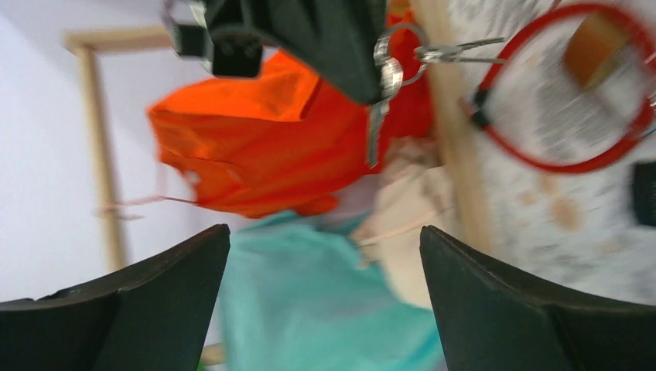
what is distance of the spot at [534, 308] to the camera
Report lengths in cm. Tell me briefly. The spot at [534, 308] sits 6.7 cm from the camera.
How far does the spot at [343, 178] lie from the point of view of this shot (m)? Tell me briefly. From the viewpoint of this photo, the spot at [343, 178] is 0.659 m away.
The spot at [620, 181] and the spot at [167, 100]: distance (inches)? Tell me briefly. Straight-line distance, the spot at [620, 181] to the spot at [167, 100]: 17.1 in.
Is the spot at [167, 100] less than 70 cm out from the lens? yes
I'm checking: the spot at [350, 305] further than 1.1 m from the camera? no
